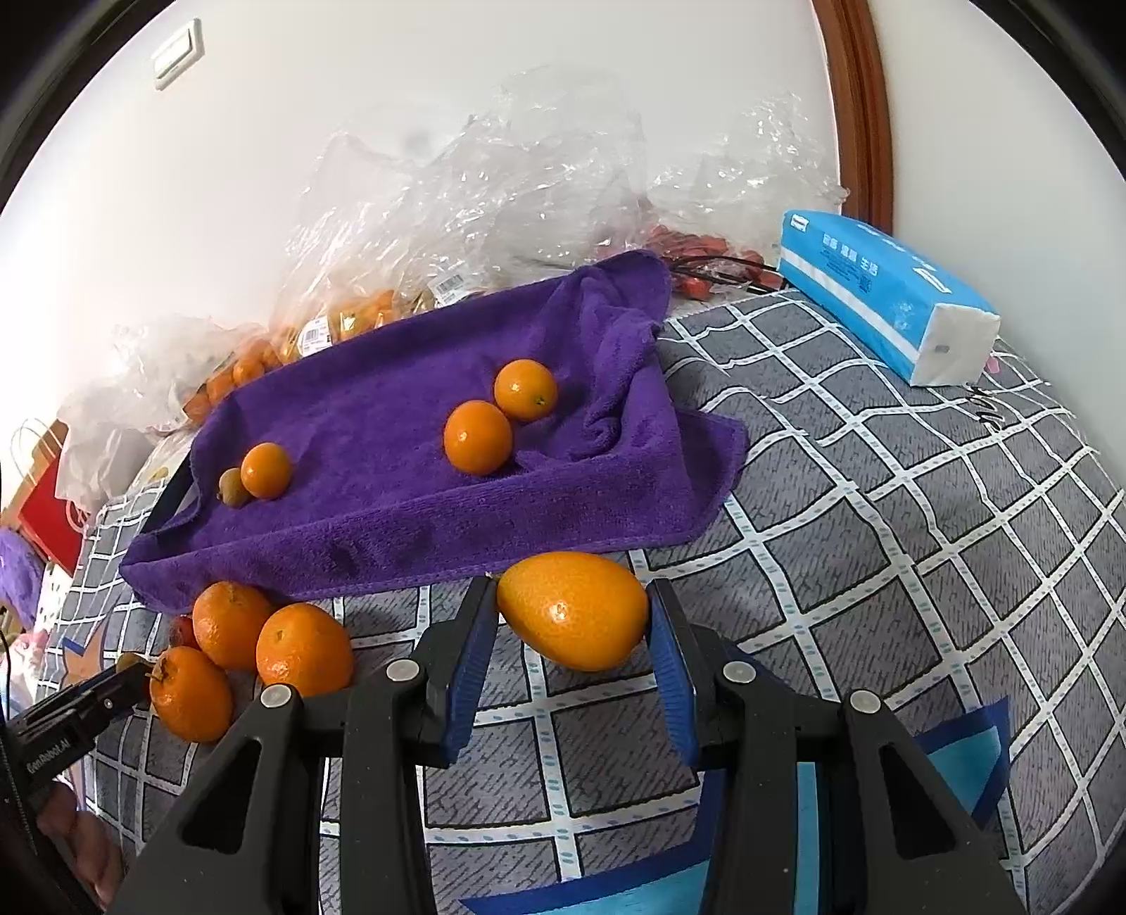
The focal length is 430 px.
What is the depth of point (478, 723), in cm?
11.8
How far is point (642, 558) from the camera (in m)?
0.15
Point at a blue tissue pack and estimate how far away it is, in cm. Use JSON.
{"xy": [913, 312], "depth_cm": 16.2}
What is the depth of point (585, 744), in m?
0.11
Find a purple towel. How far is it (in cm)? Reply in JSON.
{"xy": [616, 471], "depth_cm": 14.1}
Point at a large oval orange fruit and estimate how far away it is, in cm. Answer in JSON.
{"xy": [580, 608], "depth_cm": 10.0}
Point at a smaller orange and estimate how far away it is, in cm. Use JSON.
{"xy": [267, 468], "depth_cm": 20.7}
